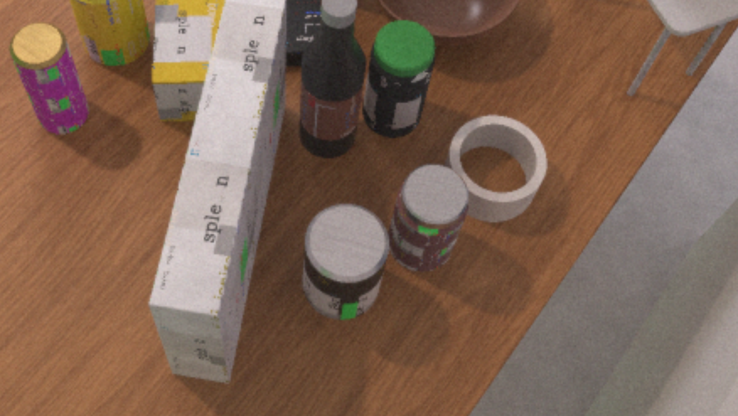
How far away does the jar seen at (428,218) sit from the point where this was shot? Tell me briefly.
889 mm from the camera.
How far away does the bottle seen at (332,80) sit from the point where this was shot? Tell me briefly.
904 mm from the camera.
How far away does pixel (374,88) sit from the point where this was shot? Tell me briefly.
979 mm from the camera.
How far away does the box seen at (223,191) sit from the point where this was shot? Tell me briefly.
799 mm from the camera.
